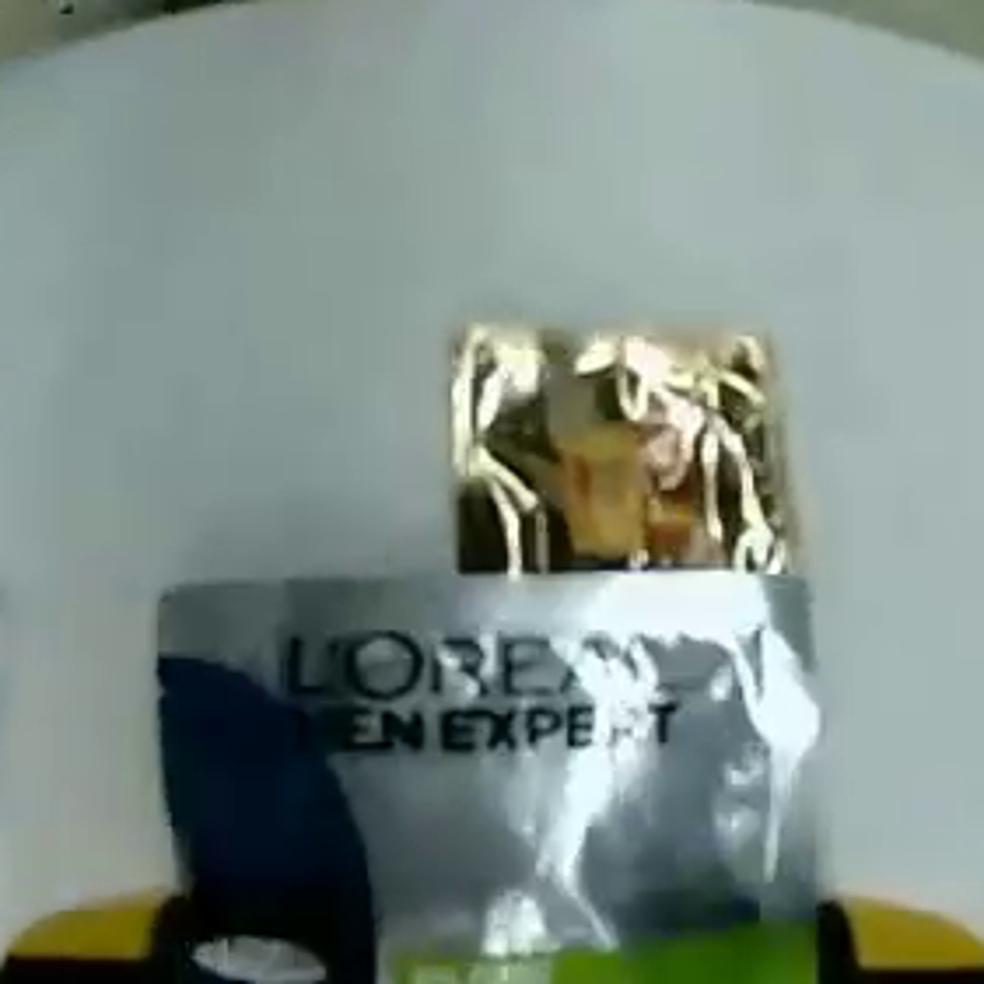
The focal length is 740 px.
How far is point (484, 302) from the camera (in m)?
0.138
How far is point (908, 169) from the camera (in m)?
0.149
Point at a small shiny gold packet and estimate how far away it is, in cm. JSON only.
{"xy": [604, 446], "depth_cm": 13.2}
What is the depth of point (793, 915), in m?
0.114
